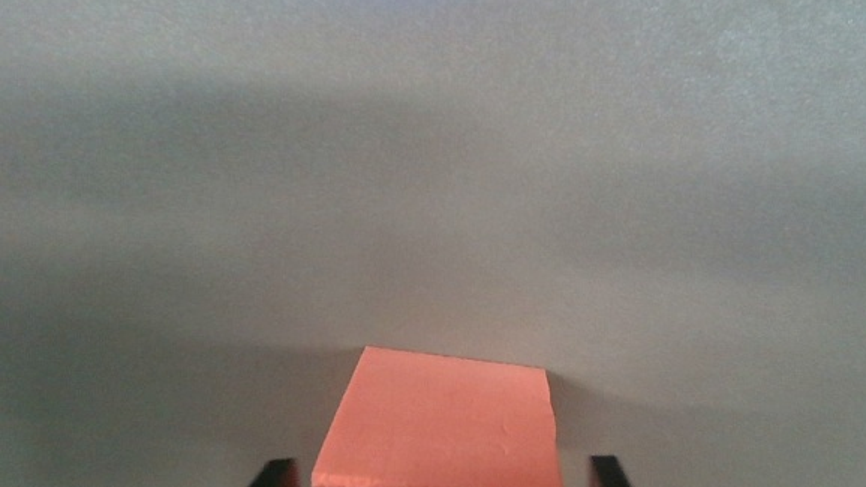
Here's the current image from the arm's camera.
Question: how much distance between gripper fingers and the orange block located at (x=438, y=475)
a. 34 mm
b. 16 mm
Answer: a

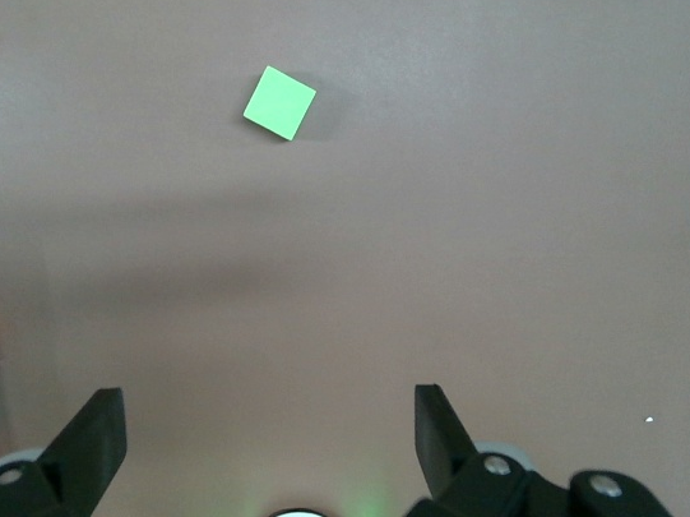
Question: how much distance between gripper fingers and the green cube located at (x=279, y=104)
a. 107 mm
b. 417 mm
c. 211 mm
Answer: b

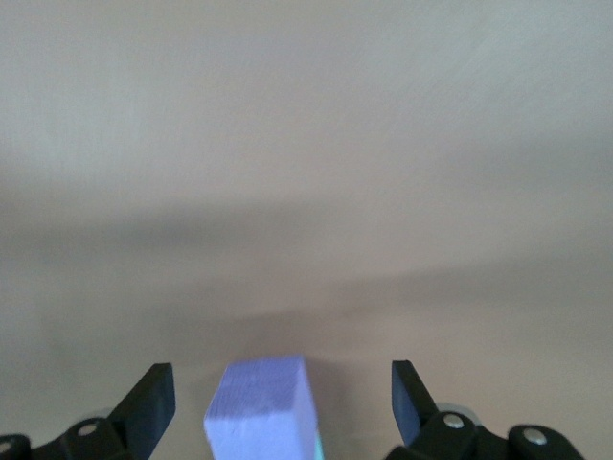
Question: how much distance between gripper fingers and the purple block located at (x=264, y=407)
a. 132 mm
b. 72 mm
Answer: b

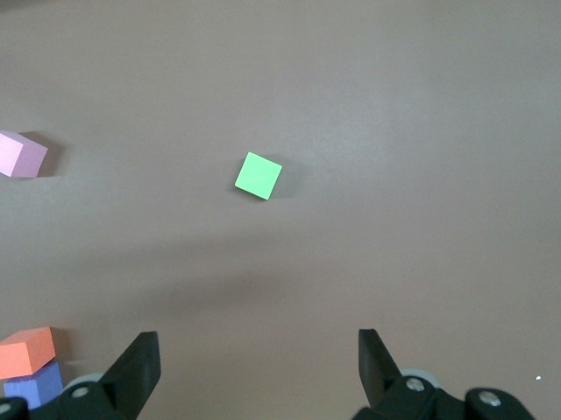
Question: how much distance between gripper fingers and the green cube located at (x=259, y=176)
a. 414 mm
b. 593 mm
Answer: a

